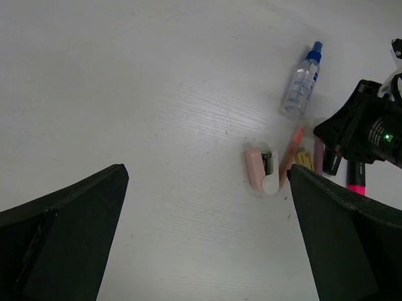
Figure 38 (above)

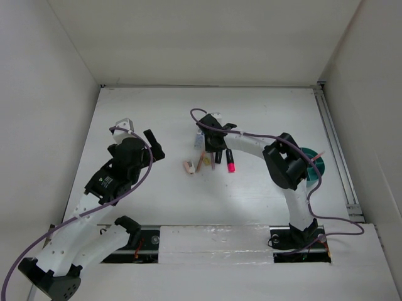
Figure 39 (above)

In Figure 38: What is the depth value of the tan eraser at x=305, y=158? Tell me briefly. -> Roughly 40.9 centimetres.
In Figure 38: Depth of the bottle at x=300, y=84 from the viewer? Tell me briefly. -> Somewhere near 40.7 centimetres.
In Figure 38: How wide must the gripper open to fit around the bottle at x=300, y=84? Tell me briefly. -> roughly 3.8 centimetres
